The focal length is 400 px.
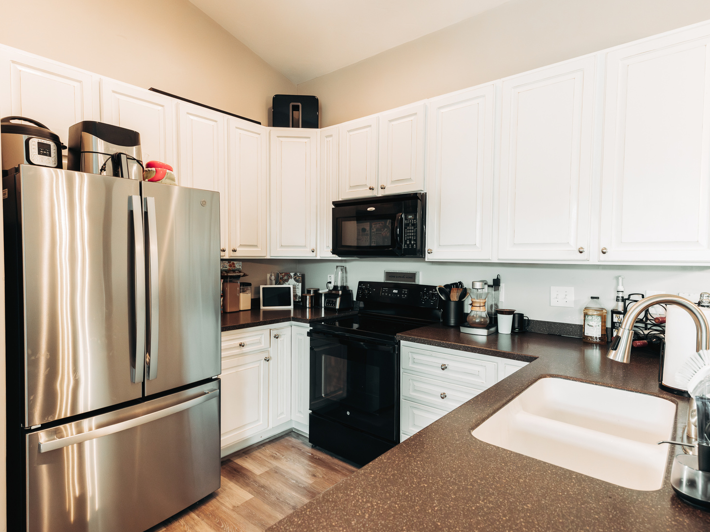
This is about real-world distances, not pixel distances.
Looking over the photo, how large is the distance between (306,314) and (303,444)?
929 mm

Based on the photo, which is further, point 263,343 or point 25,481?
point 263,343

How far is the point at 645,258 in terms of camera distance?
71.4 inches

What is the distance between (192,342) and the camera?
2007 mm

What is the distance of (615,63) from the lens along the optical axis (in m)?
1.89

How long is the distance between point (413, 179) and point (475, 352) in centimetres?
119

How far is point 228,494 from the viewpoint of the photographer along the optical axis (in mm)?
2202

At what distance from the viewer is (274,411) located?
2.76 metres

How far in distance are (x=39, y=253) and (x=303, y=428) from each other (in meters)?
2.02

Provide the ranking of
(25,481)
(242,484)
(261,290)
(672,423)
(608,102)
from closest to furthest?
(672,423) < (25,481) < (608,102) < (242,484) < (261,290)

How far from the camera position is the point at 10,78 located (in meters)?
1.93

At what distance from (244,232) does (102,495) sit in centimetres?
179

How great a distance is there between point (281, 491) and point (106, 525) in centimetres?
88

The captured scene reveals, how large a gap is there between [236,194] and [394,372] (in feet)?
5.50

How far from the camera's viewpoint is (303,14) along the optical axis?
9.53 ft

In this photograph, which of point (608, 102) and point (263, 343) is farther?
point (263, 343)

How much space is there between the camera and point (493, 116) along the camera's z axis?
2256 mm

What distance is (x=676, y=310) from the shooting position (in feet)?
4.34

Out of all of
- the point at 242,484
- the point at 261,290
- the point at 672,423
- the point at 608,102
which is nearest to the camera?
the point at 672,423

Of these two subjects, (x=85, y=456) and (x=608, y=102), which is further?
(x=608, y=102)

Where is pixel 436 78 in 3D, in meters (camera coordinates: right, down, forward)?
(0.58, -1.32, 2.87)

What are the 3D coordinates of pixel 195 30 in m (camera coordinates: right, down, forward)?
(-1.20, -1.76, 3.00)

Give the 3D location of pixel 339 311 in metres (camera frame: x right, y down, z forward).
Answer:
(-0.12, 0.35, 3.00)
